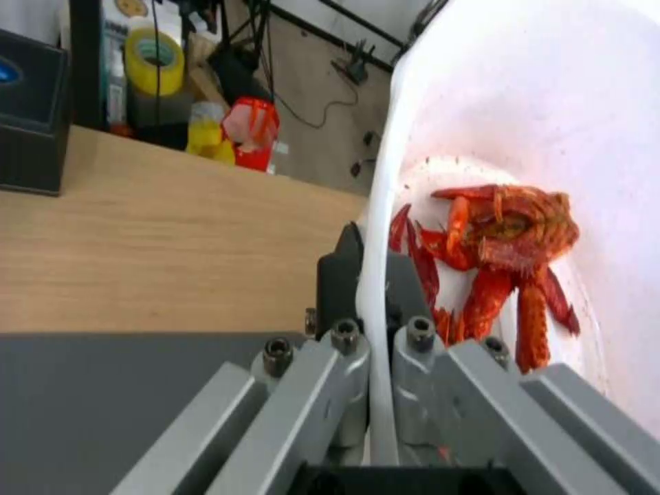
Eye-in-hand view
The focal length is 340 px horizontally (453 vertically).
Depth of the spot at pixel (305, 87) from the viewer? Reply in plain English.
In this image, the depth of the spot at pixel (305, 87) is roughly 2.472 meters.
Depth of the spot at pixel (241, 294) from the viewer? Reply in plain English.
In this image, the depth of the spot at pixel (241, 294) is roughly 0.527 meters.
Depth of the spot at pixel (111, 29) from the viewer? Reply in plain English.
In this image, the depth of the spot at pixel (111, 29) is roughly 0.834 meters.
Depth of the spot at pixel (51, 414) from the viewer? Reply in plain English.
In this image, the depth of the spot at pixel (51, 414) is roughly 0.351 meters.
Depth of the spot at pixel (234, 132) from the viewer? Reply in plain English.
In this image, the depth of the spot at pixel (234, 132) is roughly 1.495 meters.
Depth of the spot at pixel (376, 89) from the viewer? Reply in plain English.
In this image, the depth of the spot at pixel (376, 89) is roughly 3.082 meters.
